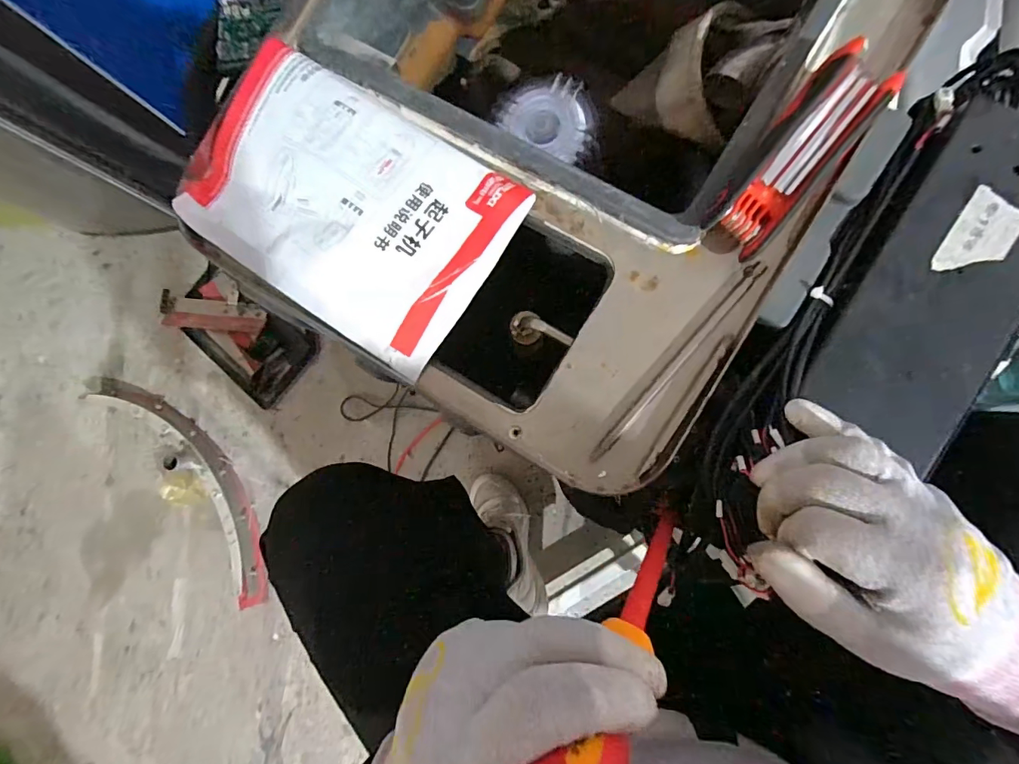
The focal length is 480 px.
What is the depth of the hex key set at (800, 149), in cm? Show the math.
Endpoints: (905, 72), (739, 259)
Actual size ≈ 13.7 cm
Size in pixels = √((905 − 739)² + (259 − 72)²) = 250 px
Distance = focal length × actual size ÷ size in pixels = 480 × 13.7 ÷ 250 = 26.3 cm
